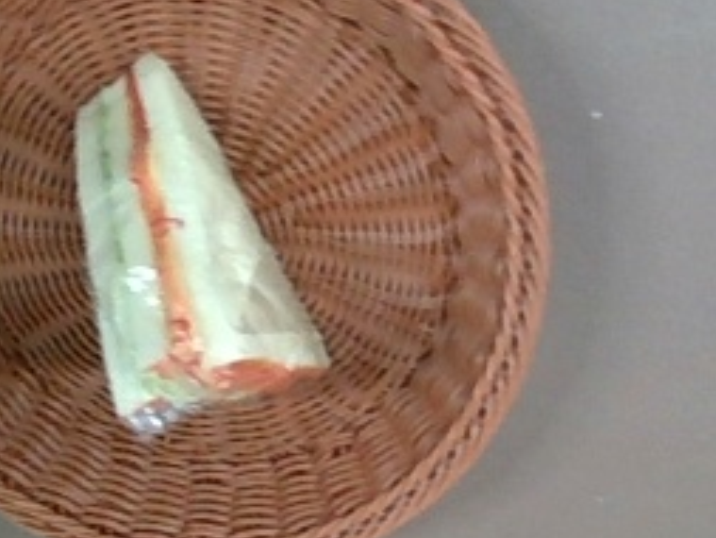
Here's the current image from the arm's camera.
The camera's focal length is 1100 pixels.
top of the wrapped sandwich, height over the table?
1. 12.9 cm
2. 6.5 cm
1. 12.9 cm
